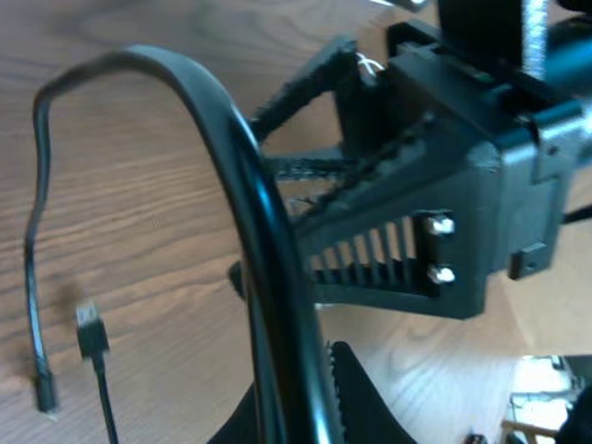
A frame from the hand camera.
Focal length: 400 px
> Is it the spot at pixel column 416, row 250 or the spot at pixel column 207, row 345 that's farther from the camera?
The spot at pixel column 207, row 345.
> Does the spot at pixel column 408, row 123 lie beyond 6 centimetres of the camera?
Yep.
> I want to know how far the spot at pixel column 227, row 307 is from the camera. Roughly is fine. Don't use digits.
Thirty-seven centimetres.
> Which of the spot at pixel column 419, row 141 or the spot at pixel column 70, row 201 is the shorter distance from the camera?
The spot at pixel column 419, row 141.
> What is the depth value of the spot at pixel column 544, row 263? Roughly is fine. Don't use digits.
Thirteen centimetres.
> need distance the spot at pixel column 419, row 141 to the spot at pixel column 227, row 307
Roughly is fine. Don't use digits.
Twenty-nine centimetres.
